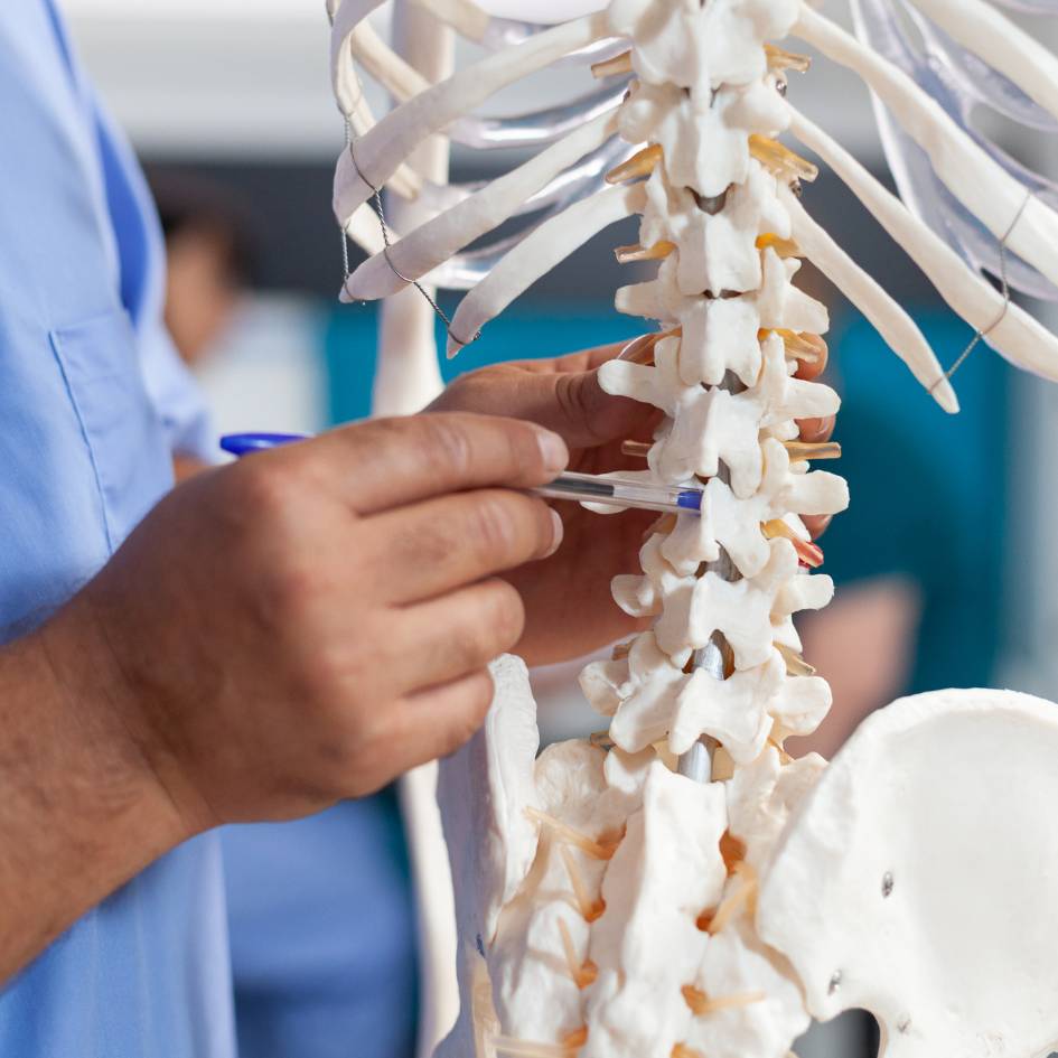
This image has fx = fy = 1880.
Tell me the distance from the viewpoint to the blue pen cap. (Unit: mm)
Answer: 641 millimeters
please estimate depth for the ballpoint pen at 550,490
(Unit: mm)
Answer: 536 millimeters
How far apart are the rib at 449,108 and the ballpoint pen at 550,490 in real space, point to point (mm)?
Answer: 110 millimeters
Looking at this picture, how long is the ballpoint pen at 550,490 (mm)?
Answer: 138 millimeters
